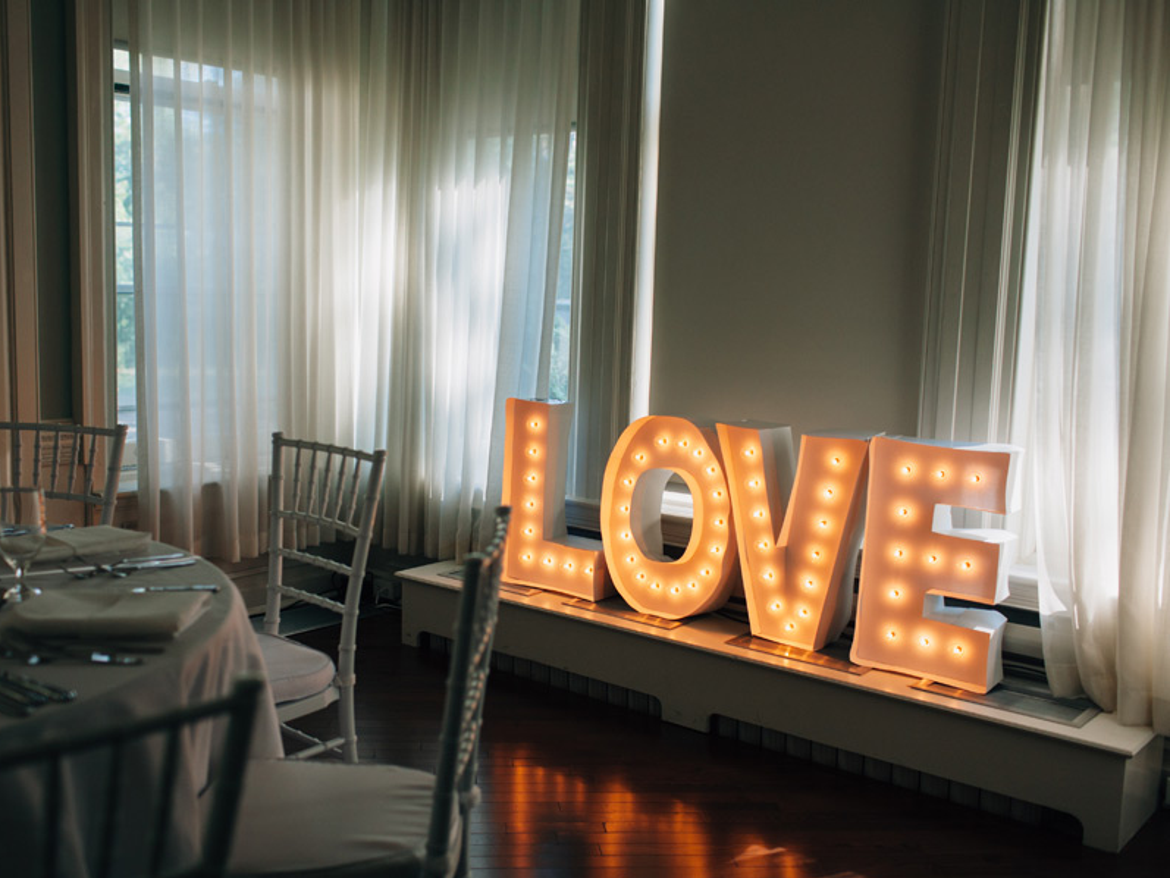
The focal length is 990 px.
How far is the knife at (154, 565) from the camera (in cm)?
187.0
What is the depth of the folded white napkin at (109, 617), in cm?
145.1
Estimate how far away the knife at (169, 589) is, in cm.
171.0
